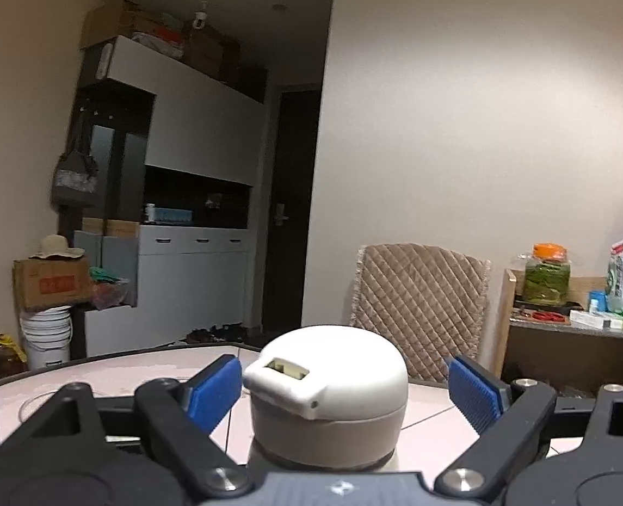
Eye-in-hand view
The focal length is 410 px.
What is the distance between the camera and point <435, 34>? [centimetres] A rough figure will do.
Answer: Relative to the camera, point <435, 34> sits at a depth of 134 cm.
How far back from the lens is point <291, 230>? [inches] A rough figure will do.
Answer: Relative to the camera, point <291, 230> sits at a depth of 129 in.
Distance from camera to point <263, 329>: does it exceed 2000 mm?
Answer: Yes.
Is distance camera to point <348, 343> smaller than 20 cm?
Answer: Yes.
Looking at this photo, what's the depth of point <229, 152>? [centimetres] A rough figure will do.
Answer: The distance from the camera to point <229, 152> is 296 cm.
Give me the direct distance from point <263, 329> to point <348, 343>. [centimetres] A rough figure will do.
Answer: Point <263, 329> and point <348, 343> are 330 cm apart.
